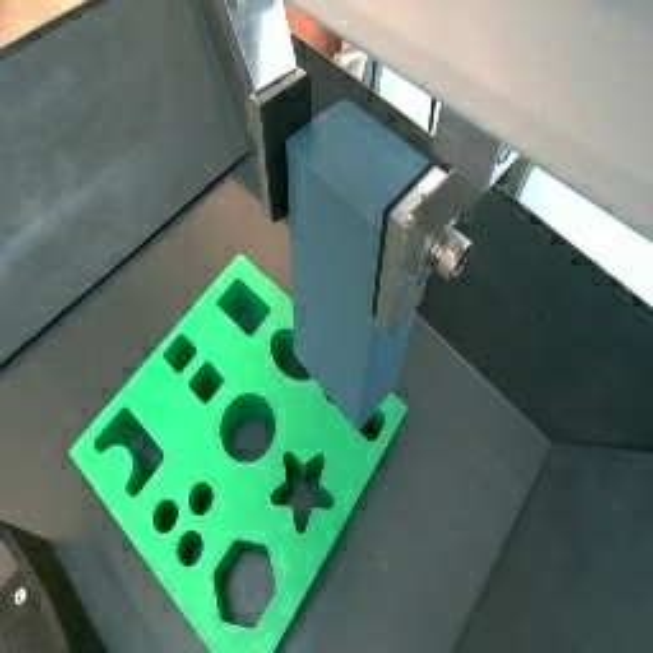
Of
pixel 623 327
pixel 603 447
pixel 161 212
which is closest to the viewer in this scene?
pixel 623 327

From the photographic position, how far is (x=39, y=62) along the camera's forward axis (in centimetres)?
45.8

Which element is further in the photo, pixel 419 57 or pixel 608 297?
pixel 608 297

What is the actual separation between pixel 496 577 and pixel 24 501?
18.30 inches

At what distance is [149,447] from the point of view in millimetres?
415

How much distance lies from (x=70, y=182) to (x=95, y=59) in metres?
0.119

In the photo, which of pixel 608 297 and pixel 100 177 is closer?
pixel 608 297

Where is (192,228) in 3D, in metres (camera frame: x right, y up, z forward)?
(-0.171, 0.100, 0.537)

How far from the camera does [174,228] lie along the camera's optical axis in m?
0.536

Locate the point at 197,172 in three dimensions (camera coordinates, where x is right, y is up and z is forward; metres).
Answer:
(-0.169, 0.162, 0.553)

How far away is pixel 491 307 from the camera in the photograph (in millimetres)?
424

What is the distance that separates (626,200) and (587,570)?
361 mm

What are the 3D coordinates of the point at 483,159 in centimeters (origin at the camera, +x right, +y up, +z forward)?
(3.8, 2.9, 9.3)

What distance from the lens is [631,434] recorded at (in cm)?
37.0

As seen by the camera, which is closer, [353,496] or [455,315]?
[353,496]

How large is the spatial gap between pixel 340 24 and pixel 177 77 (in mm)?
528

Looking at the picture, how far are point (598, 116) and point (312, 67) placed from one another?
45.5 centimetres

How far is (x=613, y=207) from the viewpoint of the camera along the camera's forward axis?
0.209 feet

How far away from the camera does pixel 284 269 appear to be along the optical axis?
51.3cm

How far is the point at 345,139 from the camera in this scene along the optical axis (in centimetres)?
14.0

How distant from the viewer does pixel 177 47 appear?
1.750 feet

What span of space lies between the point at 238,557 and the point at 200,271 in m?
0.267

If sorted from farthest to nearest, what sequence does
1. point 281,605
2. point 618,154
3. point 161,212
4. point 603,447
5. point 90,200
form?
1. point 161,212
2. point 90,200
3. point 603,447
4. point 281,605
5. point 618,154
